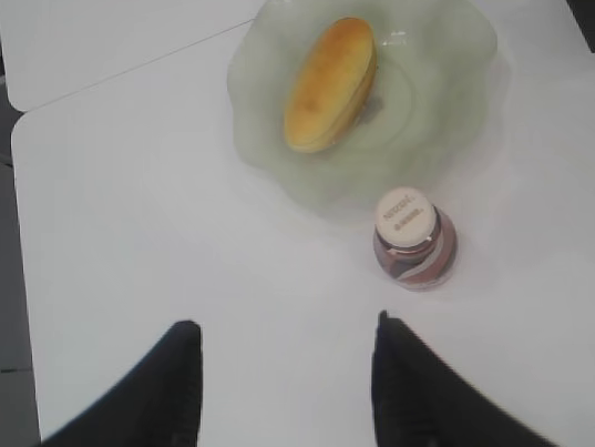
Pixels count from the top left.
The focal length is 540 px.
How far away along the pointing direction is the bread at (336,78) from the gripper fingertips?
345 mm along the approach axis.
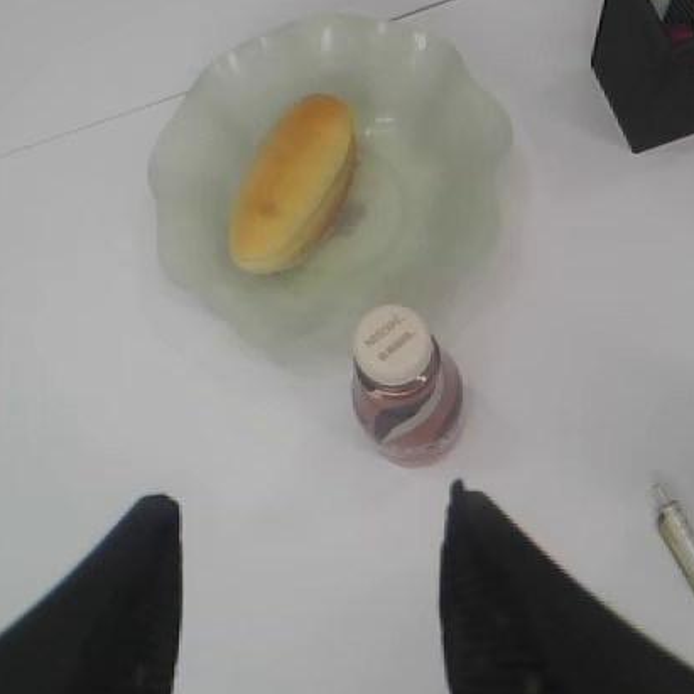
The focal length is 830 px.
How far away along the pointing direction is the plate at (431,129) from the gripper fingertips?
435 mm along the approach axis.
